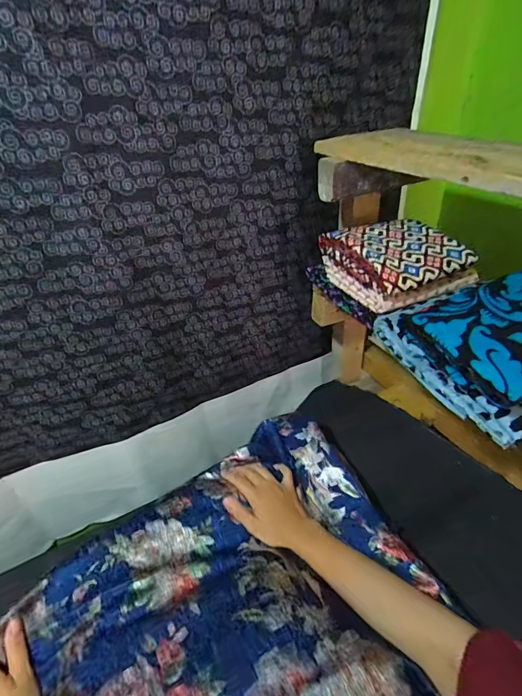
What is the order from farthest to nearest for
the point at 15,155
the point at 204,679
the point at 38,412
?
the point at 38,412, the point at 15,155, the point at 204,679

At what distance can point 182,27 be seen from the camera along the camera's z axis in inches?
17.89

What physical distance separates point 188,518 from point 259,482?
113 mm

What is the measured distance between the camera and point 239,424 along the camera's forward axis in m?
0.851

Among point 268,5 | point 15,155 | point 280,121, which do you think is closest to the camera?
point 15,155

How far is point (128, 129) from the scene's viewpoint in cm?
47.7

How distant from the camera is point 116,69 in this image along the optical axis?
1.456 ft

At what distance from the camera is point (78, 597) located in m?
0.428

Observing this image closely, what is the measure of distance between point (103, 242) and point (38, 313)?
0.458 feet

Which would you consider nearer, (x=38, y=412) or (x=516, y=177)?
(x=516, y=177)

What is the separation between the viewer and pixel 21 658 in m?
0.398

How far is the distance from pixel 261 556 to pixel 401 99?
73.4 cm

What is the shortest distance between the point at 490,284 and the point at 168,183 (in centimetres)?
44.5

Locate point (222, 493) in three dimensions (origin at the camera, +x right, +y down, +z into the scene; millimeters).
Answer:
(-55, 206, 535)

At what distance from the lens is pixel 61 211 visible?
0.484 meters

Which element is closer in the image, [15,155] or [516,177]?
[516,177]

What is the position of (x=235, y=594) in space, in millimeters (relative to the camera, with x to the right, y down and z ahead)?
(-27, 267, 411)

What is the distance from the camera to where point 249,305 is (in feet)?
2.320

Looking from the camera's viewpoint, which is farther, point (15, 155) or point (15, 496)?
point (15, 496)

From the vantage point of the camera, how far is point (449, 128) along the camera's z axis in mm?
757

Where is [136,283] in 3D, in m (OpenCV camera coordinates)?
(-0.191, -0.098, 0.580)

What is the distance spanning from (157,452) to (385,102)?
78.5cm

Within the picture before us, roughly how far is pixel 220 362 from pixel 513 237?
25.44 inches
